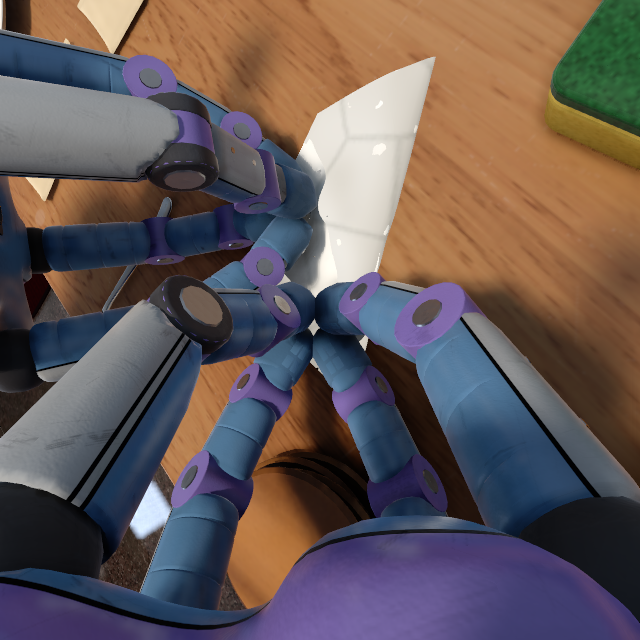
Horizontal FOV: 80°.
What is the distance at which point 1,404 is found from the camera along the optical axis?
1.887 metres

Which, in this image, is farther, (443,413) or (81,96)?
(81,96)

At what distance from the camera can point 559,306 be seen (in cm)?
15.6

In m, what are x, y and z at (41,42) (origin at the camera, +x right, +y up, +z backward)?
(-0.107, 0.107, -0.146)

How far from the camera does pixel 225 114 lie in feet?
0.574

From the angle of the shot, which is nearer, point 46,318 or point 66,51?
point 66,51

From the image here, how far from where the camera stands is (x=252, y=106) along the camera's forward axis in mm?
219

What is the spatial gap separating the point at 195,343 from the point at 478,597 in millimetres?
76

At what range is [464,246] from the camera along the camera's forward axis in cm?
17.2

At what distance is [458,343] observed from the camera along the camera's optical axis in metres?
0.083

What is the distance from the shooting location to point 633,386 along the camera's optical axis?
147 mm

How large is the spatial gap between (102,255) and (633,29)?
0.757 feet

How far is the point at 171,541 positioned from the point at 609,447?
165 mm

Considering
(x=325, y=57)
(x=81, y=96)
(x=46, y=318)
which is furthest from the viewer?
(x=46, y=318)

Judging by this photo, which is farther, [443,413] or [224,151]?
[224,151]

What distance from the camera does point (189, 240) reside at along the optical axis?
0.670 feet

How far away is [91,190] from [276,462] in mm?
242

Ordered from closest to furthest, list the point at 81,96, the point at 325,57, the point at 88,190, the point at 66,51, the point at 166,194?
the point at 81,96 → the point at 66,51 → the point at 325,57 → the point at 166,194 → the point at 88,190

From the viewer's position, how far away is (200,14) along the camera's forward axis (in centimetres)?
23.3

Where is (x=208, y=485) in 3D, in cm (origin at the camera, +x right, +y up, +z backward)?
(-3.9, -5.8, -13.2)

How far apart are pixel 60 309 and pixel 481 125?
1900mm

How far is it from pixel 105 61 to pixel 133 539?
176.8cm

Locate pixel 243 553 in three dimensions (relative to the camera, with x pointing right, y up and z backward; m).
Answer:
(-0.039, -0.120, -0.196)
